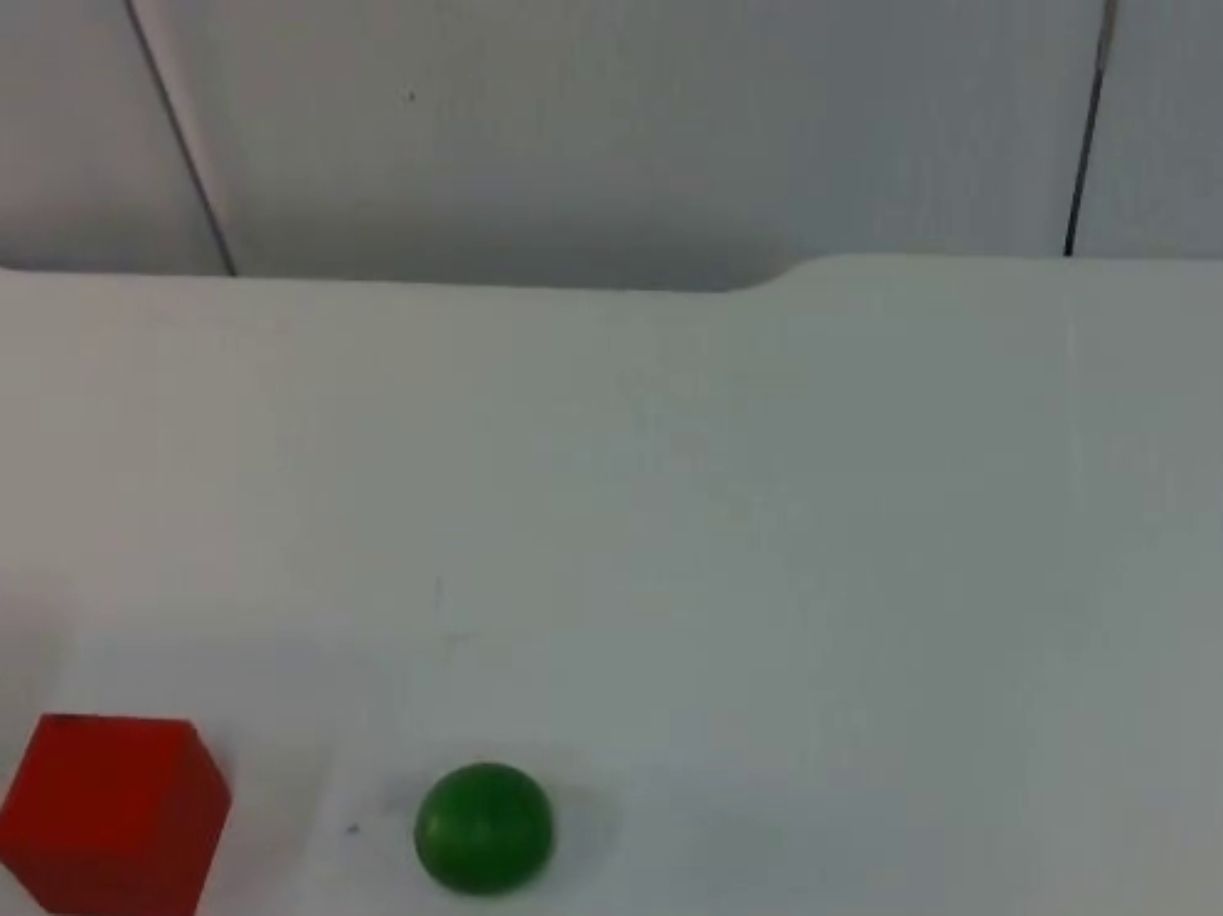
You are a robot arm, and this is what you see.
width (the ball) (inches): 1.8
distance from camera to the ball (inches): 18.9
